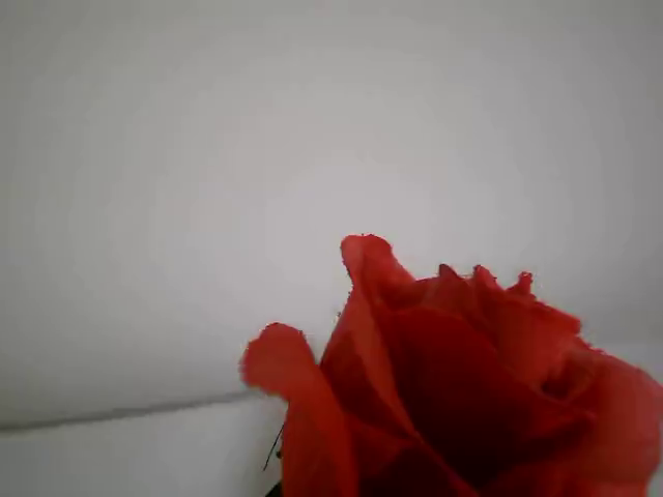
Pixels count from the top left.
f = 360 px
<question>Taking depth into account, what's the distance between the spot at pixel x=379, y=123 and the spot at pixel x=458, y=143?
[1] 142 mm
[2] 35 mm
[3] 89 mm
[4] 55 mm</question>
<answer>3</answer>
<question>what depth is the spot at pixel x=564, y=50 at
[1] 112 mm
[2] 203 mm
[3] 367 mm</question>
<answer>3</answer>
<question>Determine the distance from the spot at pixel x=147, y=109 to the spot at pixel x=564, y=50.
[1] 304 mm
[2] 607 mm
[3] 430 mm</question>
<answer>3</answer>
<question>For the log: distance between the spot at pixel x=99, y=112 and the spot at pixel x=408, y=242?
[1] 182 mm
[2] 348 mm</question>
<answer>2</answer>
<question>How far away does the spot at pixel x=379, y=123 sit from the point where this was shot?
[1] 531 mm
[2] 376 mm
[3] 1060 mm
[4] 750 mm</question>
<answer>2</answer>
